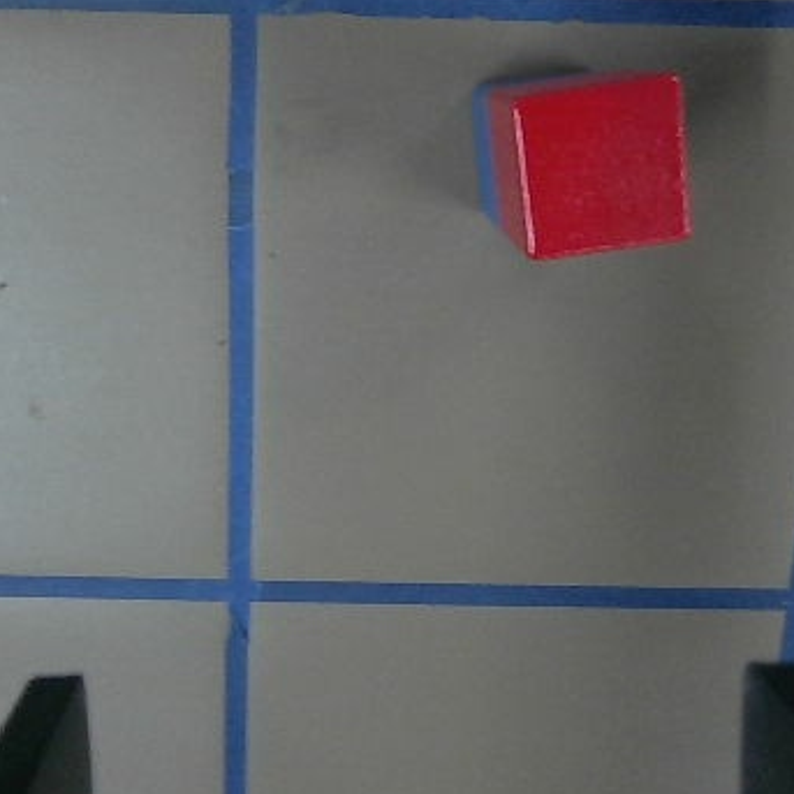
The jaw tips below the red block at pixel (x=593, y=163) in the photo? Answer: Yes.
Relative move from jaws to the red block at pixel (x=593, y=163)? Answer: 6.6 cm right, 8.6 cm up, 16.7 cm forward.
